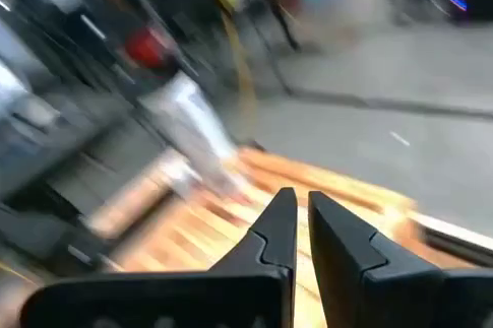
Q: Is the silver can located at (190, 136) on the left or right of the gripper as seen in the photo?
a) right
b) left
A: b
Q: What's the distance from my viewpoint to the silver can located at (190, 136)?
a) 36.1 centimetres
b) 63.3 centimetres
A: a
